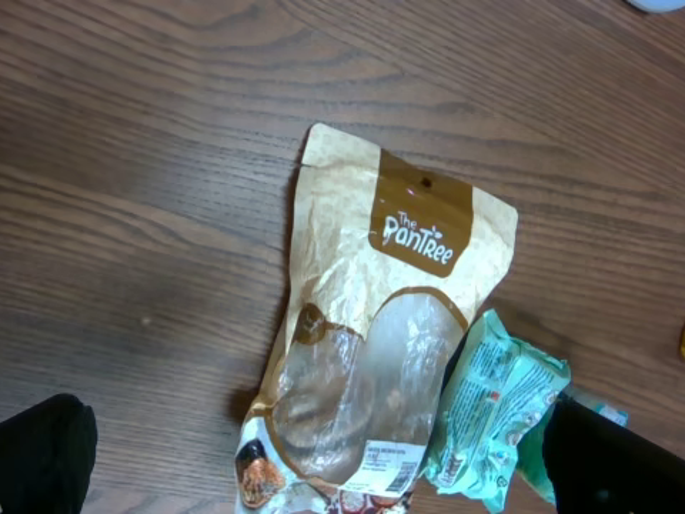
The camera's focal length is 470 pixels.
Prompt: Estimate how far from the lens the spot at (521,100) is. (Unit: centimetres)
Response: The spot at (521,100) sits about 31.5 cm away.

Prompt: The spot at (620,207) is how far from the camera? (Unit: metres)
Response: It's about 0.358 m away.

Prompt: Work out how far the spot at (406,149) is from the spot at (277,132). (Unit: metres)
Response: Approximately 0.082 m.

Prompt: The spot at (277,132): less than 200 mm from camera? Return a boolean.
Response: False

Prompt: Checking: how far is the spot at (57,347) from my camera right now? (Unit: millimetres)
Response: Depth: 235 mm.

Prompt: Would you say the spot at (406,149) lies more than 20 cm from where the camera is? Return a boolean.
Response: True

